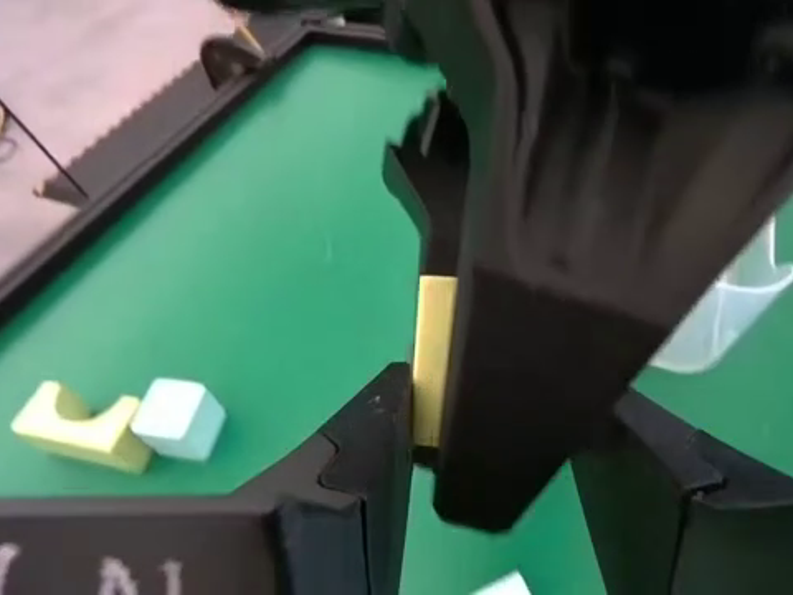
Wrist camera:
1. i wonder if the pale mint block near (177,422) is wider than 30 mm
yes
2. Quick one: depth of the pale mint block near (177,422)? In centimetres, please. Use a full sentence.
Along the camera's viewing axis, the pale mint block near (177,422) is 25.9 cm out.
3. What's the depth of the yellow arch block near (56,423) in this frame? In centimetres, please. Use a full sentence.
The yellow arch block near (56,423) appears at a camera distance of 26.4 cm.
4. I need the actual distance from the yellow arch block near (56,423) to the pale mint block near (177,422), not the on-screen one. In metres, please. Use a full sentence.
In the real scene, the yellow arch block near (56,423) and the pale mint block near (177,422) are separated by 0.063 m, point to point.
